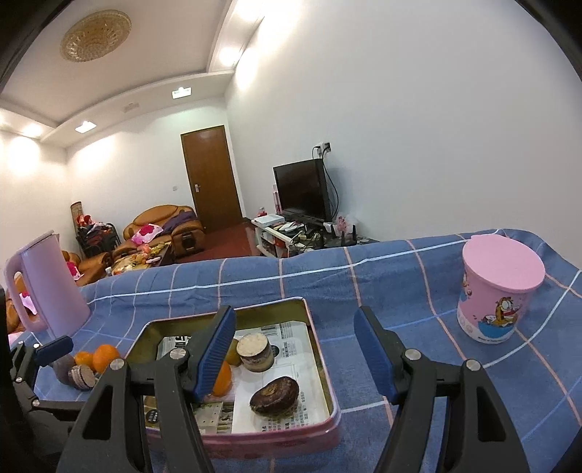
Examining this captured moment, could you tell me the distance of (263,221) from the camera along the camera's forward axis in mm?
2178

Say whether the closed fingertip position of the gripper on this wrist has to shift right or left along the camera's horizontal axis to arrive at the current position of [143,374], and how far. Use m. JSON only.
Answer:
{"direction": "left", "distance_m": 0.059}

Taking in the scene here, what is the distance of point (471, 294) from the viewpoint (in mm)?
165

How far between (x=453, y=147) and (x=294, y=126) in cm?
147.6

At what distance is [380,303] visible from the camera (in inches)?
9.75

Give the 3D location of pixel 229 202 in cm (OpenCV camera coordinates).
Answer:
(-129.4, -96.0, 431.5)

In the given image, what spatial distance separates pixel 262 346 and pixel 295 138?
2011 mm

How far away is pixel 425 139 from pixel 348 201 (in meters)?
0.750

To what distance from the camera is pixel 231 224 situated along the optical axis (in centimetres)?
442.5

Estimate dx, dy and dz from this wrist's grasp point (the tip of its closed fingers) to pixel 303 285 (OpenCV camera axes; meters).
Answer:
(0.011, 0.007, 0.145)

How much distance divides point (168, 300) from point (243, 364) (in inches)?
6.98

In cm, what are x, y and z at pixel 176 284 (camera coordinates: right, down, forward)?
(-18.4, 5.3, 31.5)

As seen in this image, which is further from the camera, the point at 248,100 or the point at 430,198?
the point at 248,100

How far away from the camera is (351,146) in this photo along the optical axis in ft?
4.242

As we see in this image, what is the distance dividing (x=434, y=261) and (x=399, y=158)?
97.2 cm

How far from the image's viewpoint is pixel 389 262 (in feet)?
0.861

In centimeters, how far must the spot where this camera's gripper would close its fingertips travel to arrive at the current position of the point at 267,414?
9.1

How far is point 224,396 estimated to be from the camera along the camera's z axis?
0.566ft

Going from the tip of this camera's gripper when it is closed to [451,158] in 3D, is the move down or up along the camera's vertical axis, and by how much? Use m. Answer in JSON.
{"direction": "up", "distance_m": 0.432}

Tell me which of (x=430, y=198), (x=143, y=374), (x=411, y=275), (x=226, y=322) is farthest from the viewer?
(x=430, y=198)

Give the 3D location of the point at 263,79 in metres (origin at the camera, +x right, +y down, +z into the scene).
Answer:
(-0.340, -1.965, 2.001)

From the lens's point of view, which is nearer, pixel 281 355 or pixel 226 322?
pixel 226 322

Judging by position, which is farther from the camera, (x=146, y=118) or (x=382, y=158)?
(x=146, y=118)

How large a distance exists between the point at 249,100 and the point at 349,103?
2044 millimetres

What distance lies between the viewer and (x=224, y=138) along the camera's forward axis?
3955 mm

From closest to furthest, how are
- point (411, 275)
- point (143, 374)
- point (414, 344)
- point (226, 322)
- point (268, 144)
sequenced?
1. point (143, 374)
2. point (226, 322)
3. point (414, 344)
4. point (411, 275)
5. point (268, 144)

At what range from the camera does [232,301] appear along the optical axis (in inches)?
11.26
